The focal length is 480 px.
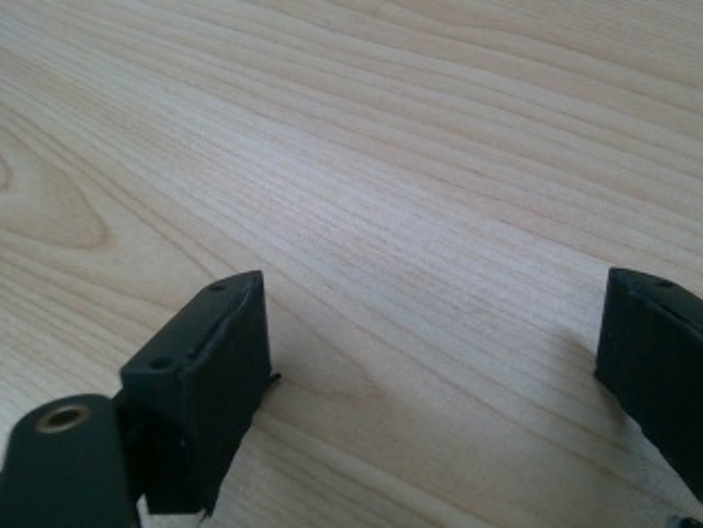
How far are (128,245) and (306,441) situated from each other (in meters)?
0.067

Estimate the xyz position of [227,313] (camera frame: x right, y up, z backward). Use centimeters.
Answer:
(-1.9, -0.8, -7.5)

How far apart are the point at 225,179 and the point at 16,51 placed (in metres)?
0.094

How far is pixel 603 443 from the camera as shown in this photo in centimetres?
9.2

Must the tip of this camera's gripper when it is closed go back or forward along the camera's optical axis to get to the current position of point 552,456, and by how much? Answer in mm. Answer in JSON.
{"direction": "back", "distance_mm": 20}

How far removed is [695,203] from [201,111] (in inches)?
5.58

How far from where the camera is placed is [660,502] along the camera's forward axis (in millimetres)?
86

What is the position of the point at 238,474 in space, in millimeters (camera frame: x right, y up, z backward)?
(-22, -41, -95)

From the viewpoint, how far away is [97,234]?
0.126 m

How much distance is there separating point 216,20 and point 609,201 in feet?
0.463

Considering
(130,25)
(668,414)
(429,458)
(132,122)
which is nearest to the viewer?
(668,414)

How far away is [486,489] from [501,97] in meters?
0.110

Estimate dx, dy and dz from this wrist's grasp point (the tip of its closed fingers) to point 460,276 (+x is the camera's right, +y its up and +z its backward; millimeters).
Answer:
(7, 6, -2)

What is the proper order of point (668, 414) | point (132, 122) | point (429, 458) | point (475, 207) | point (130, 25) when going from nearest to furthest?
point (668, 414)
point (429, 458)
point (475, 207)
point (132, 122)
point (130, 25)

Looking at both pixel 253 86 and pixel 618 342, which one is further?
pixel 253 86

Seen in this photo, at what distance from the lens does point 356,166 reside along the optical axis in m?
0.132

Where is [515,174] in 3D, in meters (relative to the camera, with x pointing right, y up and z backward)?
(0.045, 0.024, -0.127)

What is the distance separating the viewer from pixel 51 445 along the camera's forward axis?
5.6cm

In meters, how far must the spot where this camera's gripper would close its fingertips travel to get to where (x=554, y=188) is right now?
0.048

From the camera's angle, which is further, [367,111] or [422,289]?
[367,111]

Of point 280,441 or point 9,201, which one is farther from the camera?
point 9,201

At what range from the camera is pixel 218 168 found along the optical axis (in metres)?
0.135

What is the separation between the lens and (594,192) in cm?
12.2

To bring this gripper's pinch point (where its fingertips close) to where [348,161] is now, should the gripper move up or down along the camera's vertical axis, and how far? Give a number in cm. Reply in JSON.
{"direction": "up", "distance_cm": 3.7}

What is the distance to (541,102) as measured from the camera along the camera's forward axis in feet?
0.459

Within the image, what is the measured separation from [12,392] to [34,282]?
2.7cm

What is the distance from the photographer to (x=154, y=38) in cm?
16.5
